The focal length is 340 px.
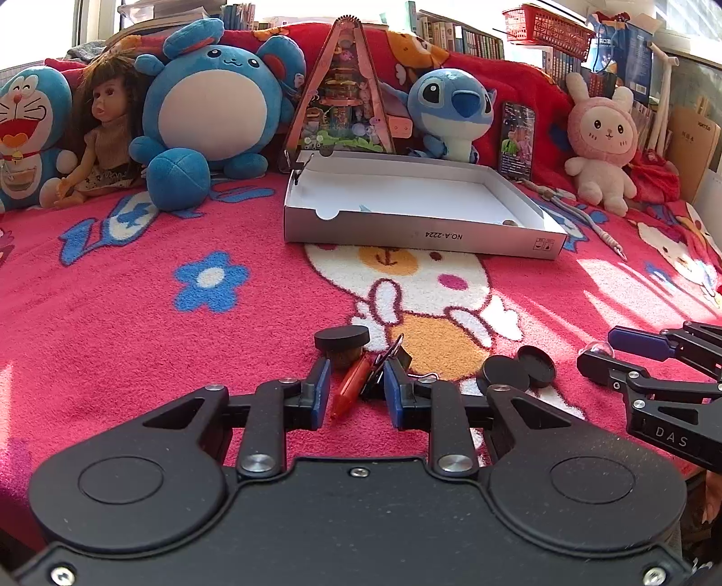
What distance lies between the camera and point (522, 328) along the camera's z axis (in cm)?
24.1

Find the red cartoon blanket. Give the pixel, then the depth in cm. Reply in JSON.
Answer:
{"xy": [136, 324], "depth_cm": 19.9}

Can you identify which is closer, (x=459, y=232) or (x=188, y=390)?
(x=188, y=390)

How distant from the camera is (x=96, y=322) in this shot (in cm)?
19.3

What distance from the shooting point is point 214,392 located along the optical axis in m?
0.09

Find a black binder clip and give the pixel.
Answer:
(384, 368)

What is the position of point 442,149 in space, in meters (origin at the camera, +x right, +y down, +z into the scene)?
(0.131, -0.211, 0.489)

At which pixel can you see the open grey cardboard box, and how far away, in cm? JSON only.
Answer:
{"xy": [420, 234], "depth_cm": 30.7}

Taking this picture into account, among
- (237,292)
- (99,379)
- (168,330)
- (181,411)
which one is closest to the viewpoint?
(181,411)

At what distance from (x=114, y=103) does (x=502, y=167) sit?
67.5 cm

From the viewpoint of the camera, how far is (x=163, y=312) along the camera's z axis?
0.700 ft

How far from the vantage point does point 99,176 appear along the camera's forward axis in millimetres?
395

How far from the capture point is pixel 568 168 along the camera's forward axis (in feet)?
1.90

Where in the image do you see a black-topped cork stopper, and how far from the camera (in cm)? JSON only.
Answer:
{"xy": [342, 344], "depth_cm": 19.0}

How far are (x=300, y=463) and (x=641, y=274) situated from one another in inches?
19.36

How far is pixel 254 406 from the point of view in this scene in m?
0.09

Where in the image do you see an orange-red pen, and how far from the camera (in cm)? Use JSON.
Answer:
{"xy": [350, 389], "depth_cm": 17.4}

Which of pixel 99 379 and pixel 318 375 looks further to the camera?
pixel 99 379

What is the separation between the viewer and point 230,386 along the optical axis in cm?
17.5

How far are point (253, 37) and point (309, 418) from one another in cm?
54.0

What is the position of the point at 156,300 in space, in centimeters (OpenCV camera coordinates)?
(-15.3, 1.3, 22.1)

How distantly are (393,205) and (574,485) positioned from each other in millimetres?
379
